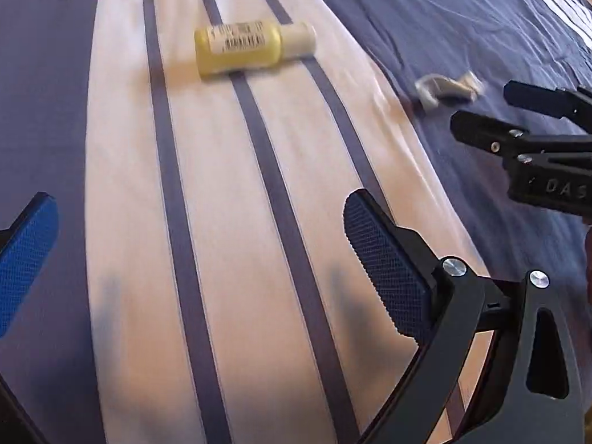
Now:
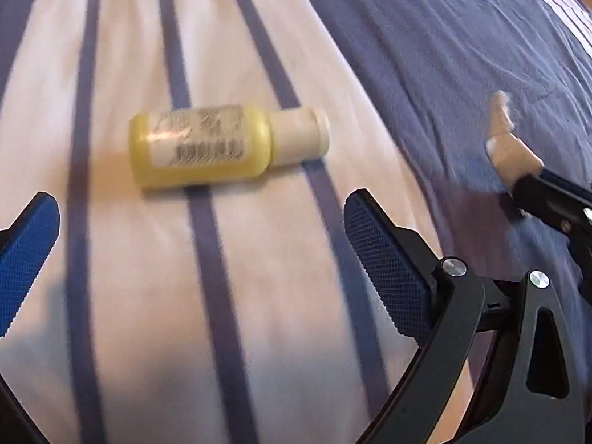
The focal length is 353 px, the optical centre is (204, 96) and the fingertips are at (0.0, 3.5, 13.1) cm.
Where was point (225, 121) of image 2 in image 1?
[252, 26]
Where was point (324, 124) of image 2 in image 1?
[311, 31]
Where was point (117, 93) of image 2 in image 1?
[174, 31]
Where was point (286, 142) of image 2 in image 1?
[289, 41]
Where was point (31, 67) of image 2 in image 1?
[109, 21]
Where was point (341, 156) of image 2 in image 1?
[325, 54]
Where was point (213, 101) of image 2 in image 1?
[242, 21]
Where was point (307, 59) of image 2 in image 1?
[300, 5]
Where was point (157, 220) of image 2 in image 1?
[215, 92]
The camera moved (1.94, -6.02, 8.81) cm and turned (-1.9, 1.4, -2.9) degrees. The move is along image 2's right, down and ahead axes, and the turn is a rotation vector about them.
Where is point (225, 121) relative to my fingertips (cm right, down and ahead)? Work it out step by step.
In image 1: (252, 26)
Lens distortion: small
Corrected for the turn = (252, 26) rotated by (1.9, -1.4, 2.9) degrees = (247, 16)
Disparity in y = 16 - 121 = -105 px
Pixels from centre = 16 - 96 = -80 px
Depth = (focal length × move down - pixels from centre × move ahead) / disparity = (353 × (-6.02) - (-80) × 8.81) / (-105) = (-2125.06 - (-704.8)) / (-105) = -1420.26 / (-105) = 13.5 cm
Right of the camera = (x - centre x) × depth / focal length = (225 - 204) × 13.5 / 353 = 0.8 cm
Down from the camera = (y - centre y) × depth / focal length = (121 - 96) × 13.5 / 353 = 1.0 cm
From the fingertips = (right, down, depth) - fingertips = (0.8, 1.0, 13.5) - (0.0, 3.5, 13.1) = (0.8, -2.5, 0.4) cm
Would the fingertips close on that exact spot? no
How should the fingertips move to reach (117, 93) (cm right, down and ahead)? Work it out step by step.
In image 1: (174, 31)
Lens distortion: small
Corrected for the turn = (174, 31) rotated by (1.9, -1.4, 2.9) degrees = (169, 17)
Disparity in y = 17 - 93 = -76 px
Pixels from centre = 17 - 96 = -79 px
Depth = (focal length × move down - pixels from centre × move ahead) / disparity = (353 × (-6.02) - (-79) × 8.81) / (-76) = (-2125.06 - (-695.99)) / (-76) = -1429.07 / (-76) = 18.8 cm
Right of the camera ≈ -4.8 cm
Down from the camera ≈ -0.1 cm
From the fingertips = (right, down, depth) - fingertips = (-4.8, -0.1, 18.8) - (0.0, 3.5, 13.1) = (-4.8, -3.6, 5.7) cm
Would the fingertips close on that exact spot? no
